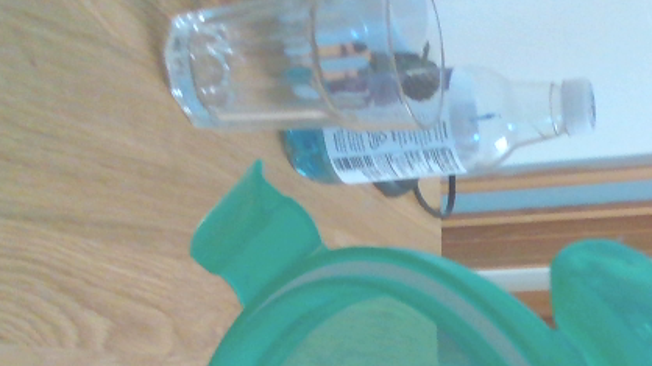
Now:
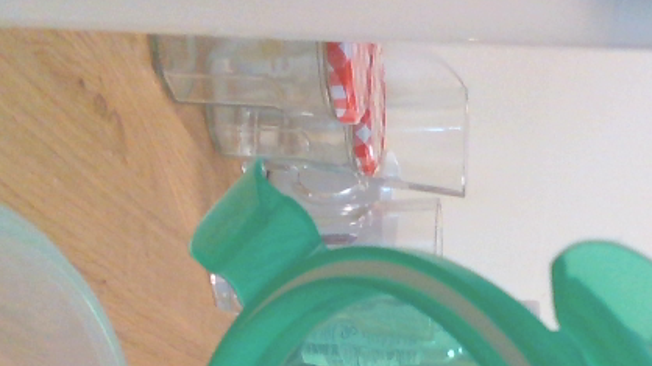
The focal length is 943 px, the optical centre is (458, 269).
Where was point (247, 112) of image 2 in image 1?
out of view
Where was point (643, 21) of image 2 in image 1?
out of view
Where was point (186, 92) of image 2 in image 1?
out of view
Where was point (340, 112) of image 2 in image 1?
out of view
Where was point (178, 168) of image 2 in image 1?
out of view
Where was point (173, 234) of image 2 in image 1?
[87, 38]
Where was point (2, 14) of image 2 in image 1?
out of view
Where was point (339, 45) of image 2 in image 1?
out of view
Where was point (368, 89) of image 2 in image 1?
out of view
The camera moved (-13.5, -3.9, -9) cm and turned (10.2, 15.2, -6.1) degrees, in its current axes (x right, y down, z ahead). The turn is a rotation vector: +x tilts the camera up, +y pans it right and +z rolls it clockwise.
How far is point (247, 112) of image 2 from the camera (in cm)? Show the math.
Match in image 1: out of view, so can't triangulate
Estimated depth ~ 55.2 cm
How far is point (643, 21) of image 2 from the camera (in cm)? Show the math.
Match in image 1: out of view, so can't triangulate
Estimated depth ~ 28.2 cm
